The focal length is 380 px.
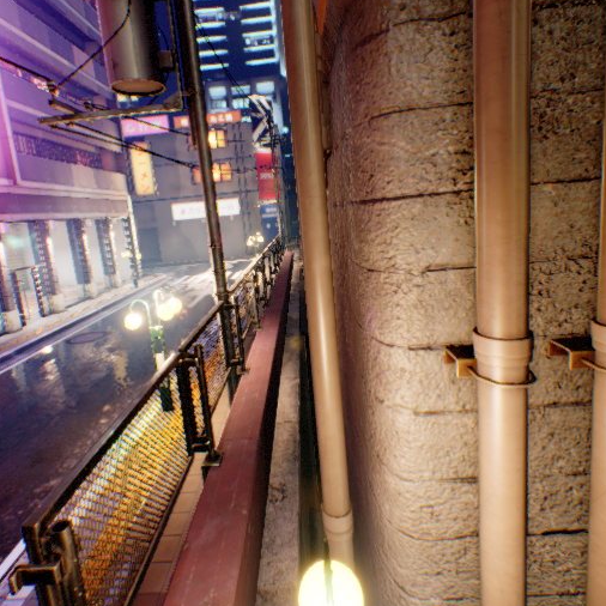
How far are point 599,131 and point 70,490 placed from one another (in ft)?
10.5

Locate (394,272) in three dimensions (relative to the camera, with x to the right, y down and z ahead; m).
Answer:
(0.48, -0.17, 2.04)

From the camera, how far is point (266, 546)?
13.4 ft

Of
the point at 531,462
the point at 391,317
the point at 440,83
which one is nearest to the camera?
the point at 440,83

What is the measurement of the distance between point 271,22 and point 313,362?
67775 millimetres

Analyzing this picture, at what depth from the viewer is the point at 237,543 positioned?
3.19 meters

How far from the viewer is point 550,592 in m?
2.48

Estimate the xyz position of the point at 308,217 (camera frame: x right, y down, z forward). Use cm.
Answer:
(3, -54, 235)

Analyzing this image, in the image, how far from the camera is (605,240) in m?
1.70

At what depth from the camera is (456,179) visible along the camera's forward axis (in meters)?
1.90

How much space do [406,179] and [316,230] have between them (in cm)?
66

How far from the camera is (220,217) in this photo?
34456 mm

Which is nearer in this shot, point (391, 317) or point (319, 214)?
point (391, 317)

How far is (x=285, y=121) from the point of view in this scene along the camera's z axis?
5818cm

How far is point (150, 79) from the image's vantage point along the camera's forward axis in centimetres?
514

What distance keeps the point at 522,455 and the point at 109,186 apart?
964 inches

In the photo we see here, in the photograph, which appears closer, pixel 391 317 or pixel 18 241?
pixel 391 317

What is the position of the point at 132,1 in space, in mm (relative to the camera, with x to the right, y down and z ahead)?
(-2345, -4145, 4844)

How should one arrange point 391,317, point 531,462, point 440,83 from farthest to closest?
1. point 531,462
2. point 391,317
3. point 440,83

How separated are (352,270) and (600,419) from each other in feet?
4.89

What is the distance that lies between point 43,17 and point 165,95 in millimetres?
43541

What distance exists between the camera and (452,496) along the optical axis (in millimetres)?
2321

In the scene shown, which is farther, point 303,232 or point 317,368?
point 317,368
